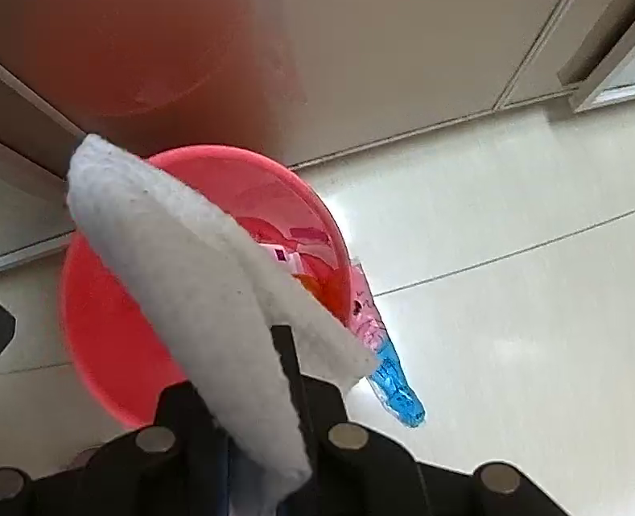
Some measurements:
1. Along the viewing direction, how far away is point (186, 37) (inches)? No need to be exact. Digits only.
10
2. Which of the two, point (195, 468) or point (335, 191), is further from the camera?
point (335, 191)
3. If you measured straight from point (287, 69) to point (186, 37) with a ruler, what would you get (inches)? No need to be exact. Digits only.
4
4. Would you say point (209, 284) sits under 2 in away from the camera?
No.
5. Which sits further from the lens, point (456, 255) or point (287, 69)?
point (456, 255)
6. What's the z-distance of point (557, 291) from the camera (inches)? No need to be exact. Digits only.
22
